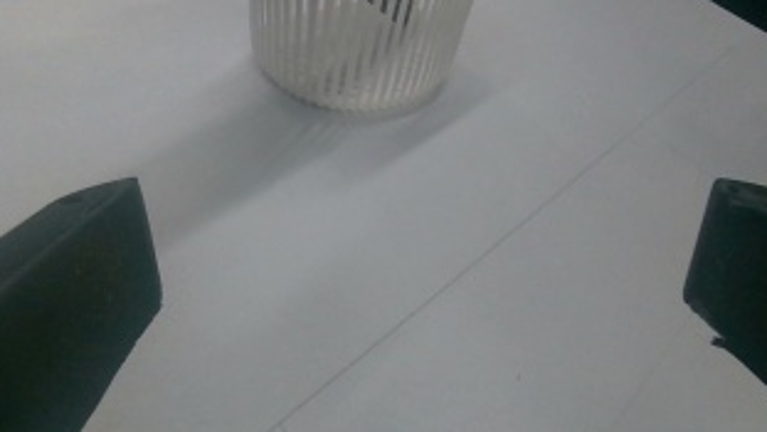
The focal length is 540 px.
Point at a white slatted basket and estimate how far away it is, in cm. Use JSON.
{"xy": [358, 13], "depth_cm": 24.8}
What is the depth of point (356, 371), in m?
0.217
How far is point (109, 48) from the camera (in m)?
0.298
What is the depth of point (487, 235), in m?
0.274
